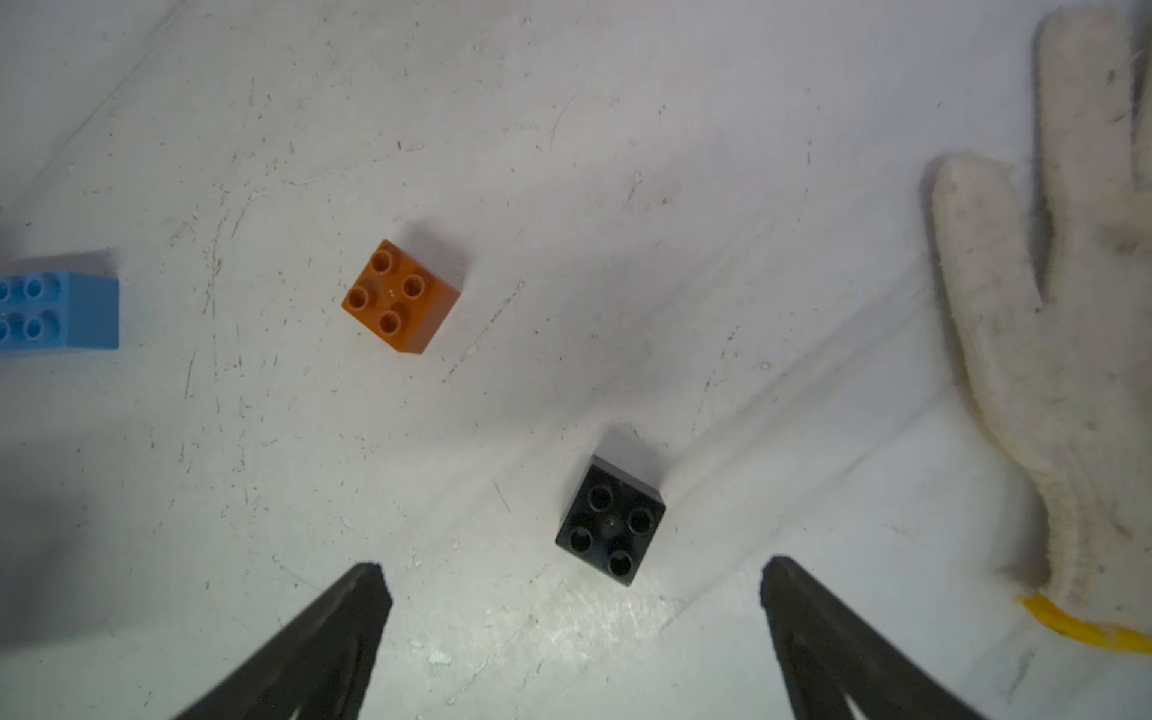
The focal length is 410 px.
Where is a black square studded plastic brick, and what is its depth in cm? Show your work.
Pixel: (609, 526)
Edges: (572, 502), (650, 539)
Size in pixels = √((650 − 572)² + (539 − 502)²) = 86 px
Real size ≈ 3.1 cm
Depth = focal length × real size ÷ size in pixels = 410 × 3.1 ÷ 86 = 14.8 cm
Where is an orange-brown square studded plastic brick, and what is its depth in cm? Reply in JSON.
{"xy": [402, 301], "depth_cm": 16.3}
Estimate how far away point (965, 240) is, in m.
0.16
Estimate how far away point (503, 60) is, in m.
0.18
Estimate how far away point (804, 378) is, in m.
0.17
